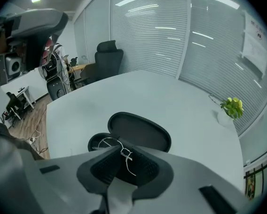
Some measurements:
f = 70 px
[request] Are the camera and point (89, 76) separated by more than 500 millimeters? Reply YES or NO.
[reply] YES.
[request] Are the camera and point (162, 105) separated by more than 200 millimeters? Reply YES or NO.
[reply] YES.
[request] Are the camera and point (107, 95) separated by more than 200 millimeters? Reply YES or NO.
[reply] YES.
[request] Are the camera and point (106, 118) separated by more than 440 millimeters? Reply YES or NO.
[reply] NO.
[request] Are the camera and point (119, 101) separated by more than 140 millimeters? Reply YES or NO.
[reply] YES.
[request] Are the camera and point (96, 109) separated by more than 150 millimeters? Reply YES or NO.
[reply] YES.
